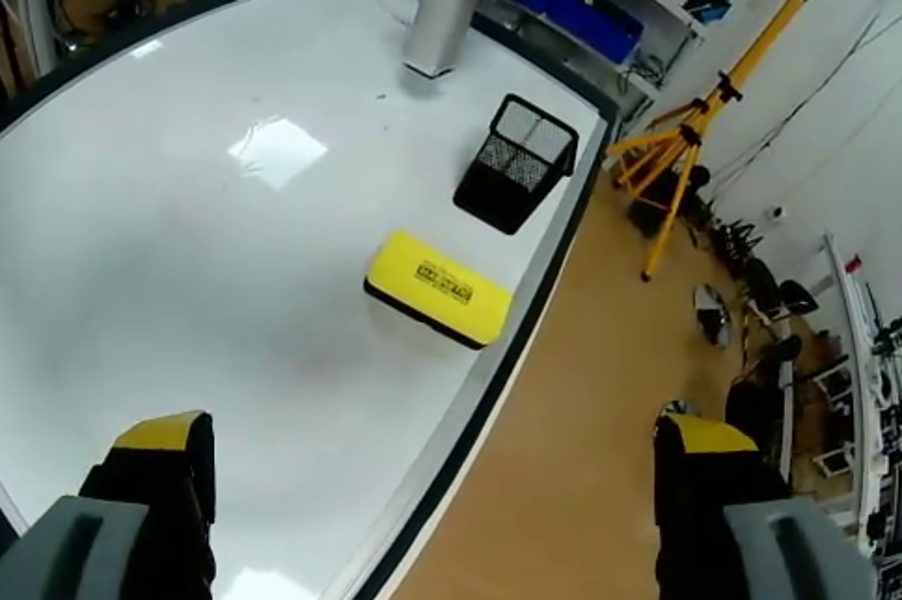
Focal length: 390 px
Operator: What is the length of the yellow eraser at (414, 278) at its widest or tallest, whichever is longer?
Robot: Around 10.8 cm.
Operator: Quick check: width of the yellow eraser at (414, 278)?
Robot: Around 5.3 cm.
